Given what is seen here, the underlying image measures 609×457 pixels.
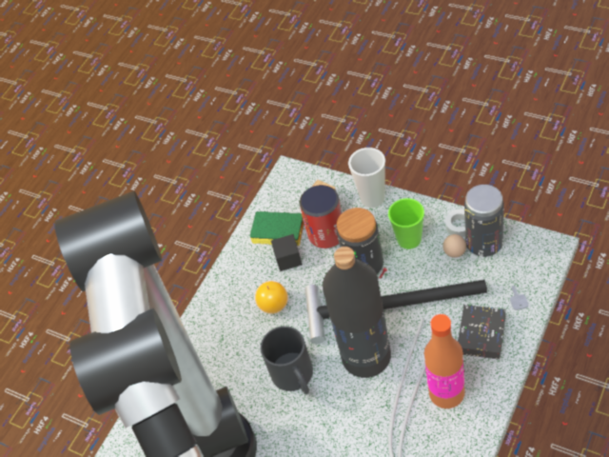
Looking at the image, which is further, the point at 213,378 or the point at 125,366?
the point at 213,378

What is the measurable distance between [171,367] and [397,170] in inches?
82.24

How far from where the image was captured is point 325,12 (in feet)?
11.855

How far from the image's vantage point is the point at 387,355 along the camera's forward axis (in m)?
1.614

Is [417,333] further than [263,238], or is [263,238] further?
[263,238]

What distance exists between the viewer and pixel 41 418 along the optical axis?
2.764 metres

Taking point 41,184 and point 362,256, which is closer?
point 362,256

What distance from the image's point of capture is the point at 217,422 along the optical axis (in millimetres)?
1465

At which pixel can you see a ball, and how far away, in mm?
[454,246], 1712 mm

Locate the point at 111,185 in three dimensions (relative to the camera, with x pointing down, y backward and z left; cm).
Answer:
(-15.0, -326.4, 66.6)

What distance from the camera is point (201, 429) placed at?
4.771ft

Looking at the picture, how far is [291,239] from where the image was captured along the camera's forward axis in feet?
5.813

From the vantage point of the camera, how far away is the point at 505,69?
3291 mm

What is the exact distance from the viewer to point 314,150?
3.209 meters

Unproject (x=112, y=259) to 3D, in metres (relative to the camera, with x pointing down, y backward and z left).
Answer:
(0.037, -1.131, 0.229)

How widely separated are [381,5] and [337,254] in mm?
2366

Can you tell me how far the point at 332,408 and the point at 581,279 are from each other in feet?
4.544

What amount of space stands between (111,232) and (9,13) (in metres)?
3.098

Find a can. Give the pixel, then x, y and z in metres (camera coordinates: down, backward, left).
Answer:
[321,215], at (-0.023, -1.716, -0.030)
